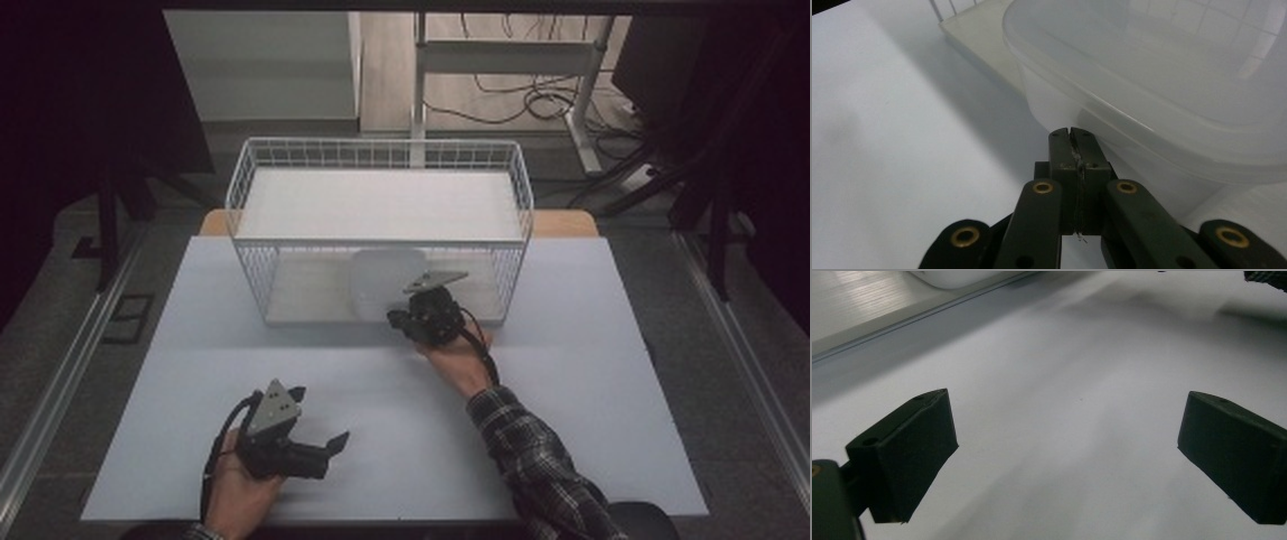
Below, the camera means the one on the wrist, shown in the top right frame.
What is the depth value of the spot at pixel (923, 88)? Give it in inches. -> 8.2 inches
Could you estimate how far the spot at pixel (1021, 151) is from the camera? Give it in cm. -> 16.4 centimetres
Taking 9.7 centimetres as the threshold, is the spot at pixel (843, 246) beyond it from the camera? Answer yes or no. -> yes
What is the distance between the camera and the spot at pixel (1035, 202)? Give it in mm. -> 65 millimetres
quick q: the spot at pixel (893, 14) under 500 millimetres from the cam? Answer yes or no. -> yes
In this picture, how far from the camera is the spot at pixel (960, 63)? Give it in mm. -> 221 millimetres
